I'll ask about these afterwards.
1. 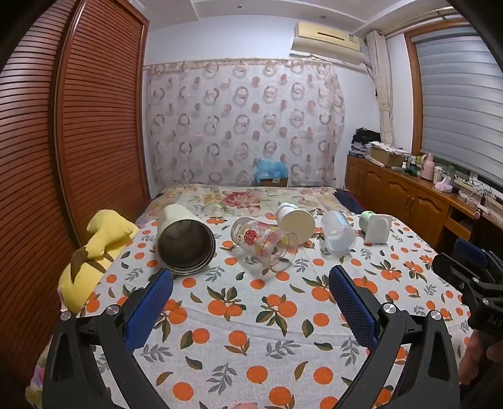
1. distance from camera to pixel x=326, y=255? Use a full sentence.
Pixel x=326, y=255 appears at a camera distance of 32.5 cm.
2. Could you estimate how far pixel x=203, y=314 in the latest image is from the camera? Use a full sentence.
From the look of it, pixel x=203, y=314 in the latest image is 21.3 cm from the camera.
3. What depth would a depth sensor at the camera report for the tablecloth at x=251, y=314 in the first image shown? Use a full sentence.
The picture puts the tablecloth at x=251, y=314 in the first image shown at a depth of 21.6 cm.
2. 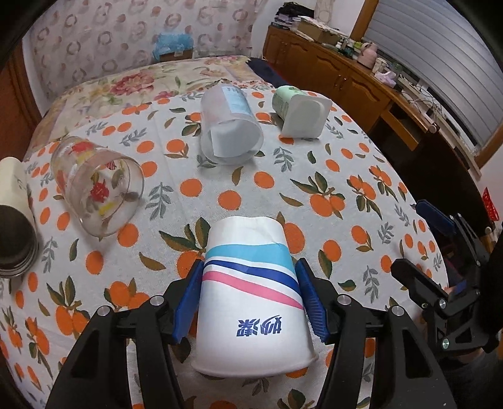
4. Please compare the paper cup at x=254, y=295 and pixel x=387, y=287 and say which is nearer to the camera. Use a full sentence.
The paper cup at x=254, y=295 and pixel x=387, y=287 differ in depth, and the closer of them is the paper cup at x=254, y=295.
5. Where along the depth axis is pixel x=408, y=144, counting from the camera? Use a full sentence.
The picture puts pixel x=408, y=144 at a depth of 80.5 cm.
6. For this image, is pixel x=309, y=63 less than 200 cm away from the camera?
Yes
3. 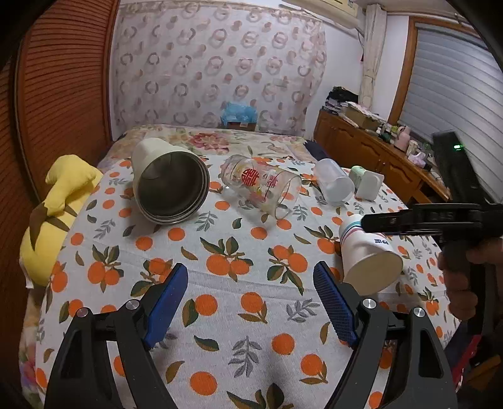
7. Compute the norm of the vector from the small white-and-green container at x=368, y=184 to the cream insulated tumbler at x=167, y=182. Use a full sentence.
Taking depth into account, the small white-and-green container at x=368, y=184 and the cream insulated tumbler at x=167, y=182 are 37.6 cm apart.
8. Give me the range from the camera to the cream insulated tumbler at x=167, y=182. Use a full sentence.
Measured from the camera, the cream insulated tumbler at x=167, y=182 is 25.9 cm away.
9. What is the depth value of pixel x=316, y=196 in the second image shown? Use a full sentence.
Measured from the camera, pixel x=316, y=196 in the second image shown is 19.5 cm away.
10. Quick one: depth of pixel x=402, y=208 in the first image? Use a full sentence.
The distance between the lens and pixel x=402, y=208 in the first image is 126.3 cm.
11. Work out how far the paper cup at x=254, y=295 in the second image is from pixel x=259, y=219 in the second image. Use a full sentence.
From the paper cup at x=254, y=295 in the second image to pixel x=259, y=219 in the second image it is 4.6 cm.
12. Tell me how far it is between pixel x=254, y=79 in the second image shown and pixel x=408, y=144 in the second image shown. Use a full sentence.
The direct distance between pixel x=254, y=79 in the second image shown and pixel x=408, y=144 in the second image shown works out to 98.1 cm.
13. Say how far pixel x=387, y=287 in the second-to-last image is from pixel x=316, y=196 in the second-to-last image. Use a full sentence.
distance from pixel x=387, y=287 in the second-to-last image to pixel x=316, y=196 in the second-to-last image is roughly 13.1 cm
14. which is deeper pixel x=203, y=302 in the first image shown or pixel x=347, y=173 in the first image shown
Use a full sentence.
Looking at pixel x=203, y=302 in the first image shown and pixel x=347, y=173 in the first image shown, the one further back is pixel x=347, y=173 in the first image shown.
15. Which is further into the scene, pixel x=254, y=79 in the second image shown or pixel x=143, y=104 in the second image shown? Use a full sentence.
Looking at pixel x=254, y=79 in the second image shown and pixel x=143, y=104 in the second image shown, the one further back is pixel x=254, y=79 in the second image shown.
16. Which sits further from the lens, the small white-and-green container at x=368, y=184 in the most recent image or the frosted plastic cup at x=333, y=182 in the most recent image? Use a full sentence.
When the frosted plastic cup at x=333, y=182 in the most recent image and the small white-and-green container at x=368, y=184 in the most recent image are compared by camera distance, the farther is the small white-and-green container.
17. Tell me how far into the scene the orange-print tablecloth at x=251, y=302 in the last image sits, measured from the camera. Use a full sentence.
The orange-print tablecloth at x=251, y=302 in the last image appears at a camera distance of 16.9 cm.
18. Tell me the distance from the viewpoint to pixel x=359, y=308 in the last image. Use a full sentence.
The distance from the camera to pixel x=359, y=308 in the last image is 7.1 cm.
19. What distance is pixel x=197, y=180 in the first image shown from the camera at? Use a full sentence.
Pixel x=197, y=180 in the first image shown is at a depth of 221.4 cm.
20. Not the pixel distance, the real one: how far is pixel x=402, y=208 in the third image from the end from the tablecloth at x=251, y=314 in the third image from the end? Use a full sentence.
A straight line from pixel x=402, y=208 in the third image from the end to the tablecloth at x=251, y=314 in the third image from the end would be 165.8 cm long.
